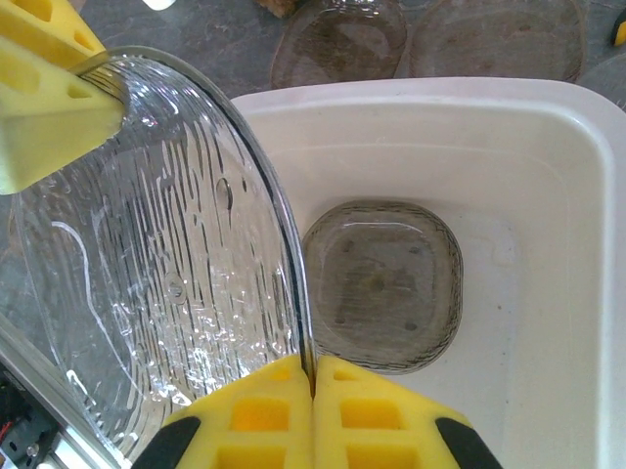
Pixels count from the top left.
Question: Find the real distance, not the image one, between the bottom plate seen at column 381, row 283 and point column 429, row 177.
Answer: Around 11.2 cm

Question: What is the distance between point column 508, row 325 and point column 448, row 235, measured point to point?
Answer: Around 8.7 cm

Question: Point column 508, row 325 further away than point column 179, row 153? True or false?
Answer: True

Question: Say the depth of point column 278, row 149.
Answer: Around 26.0 cm

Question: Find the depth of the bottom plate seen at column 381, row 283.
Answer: Around 34.5 cm

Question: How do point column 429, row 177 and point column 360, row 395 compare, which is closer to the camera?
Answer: Point column 360, row 395

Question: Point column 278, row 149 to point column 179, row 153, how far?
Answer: Around 13.8 cm

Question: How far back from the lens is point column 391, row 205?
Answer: Around 33.6 cm

